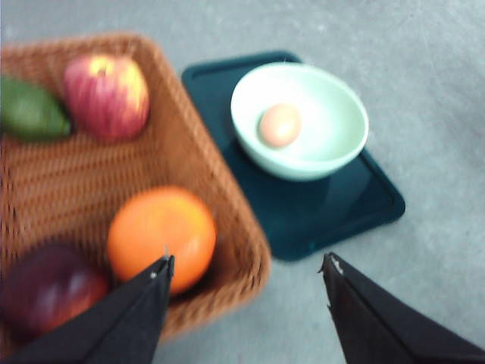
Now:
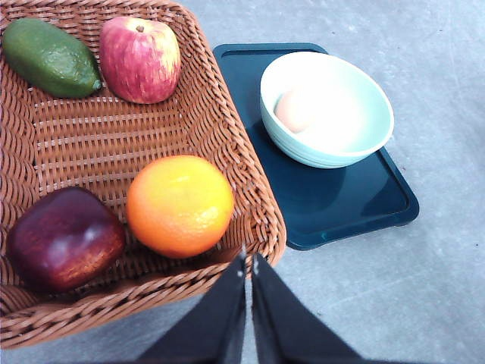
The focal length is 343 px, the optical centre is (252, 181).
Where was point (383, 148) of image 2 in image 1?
[364, 148]
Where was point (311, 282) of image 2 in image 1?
[305, 296]
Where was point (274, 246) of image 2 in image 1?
[259, 269]
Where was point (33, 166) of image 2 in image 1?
[14, 221]
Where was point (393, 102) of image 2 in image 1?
[369, 98]
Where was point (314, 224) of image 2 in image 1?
[301, 236]
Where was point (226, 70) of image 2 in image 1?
[197, 92]
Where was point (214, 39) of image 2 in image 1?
[182, 62]
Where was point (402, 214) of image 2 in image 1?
[388, 211]
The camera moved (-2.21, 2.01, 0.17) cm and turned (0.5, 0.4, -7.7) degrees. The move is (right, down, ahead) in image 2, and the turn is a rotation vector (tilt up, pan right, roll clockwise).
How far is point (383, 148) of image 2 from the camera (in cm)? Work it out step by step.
Same point in image 1: (364, 148)
Lens distortion: small
Without the rotation = (364, 148) rotated by (-0.5, -0.4, 7.7) degrees = (364, 166)
Parallax in x = 364 - 383 = -19 px
Pixels from centre = 364 - 252 = 112 px
Depth = (focal length * move right - pixels from centre * move ahead) / parallax = (343 * (-2.21) - 112 * 0.17) / (-19) = (-758.03 - 19.04) / (-19) = -777.07 / (-19) = 40.9 cm
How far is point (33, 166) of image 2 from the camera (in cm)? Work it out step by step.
Same point in image 1: (14, 221)
Lens distortion: small
Without the rotation = (14, 221) rotated by (-0.5, -0.4, 7.7) degrees = (7, 192)
Parallax in x = 7 - 33 = -26 px
Pixels from centre = 7 - 252 = -245 px
Depth = (focal length * move right - pixels from centre * move ahead) / parallax = (343 * (-2.21) - (-245) * 0.17) / (-26) = (-758.03 - (-41.65)) / (-26) = -716.38 / (-26) = 27.6 cm
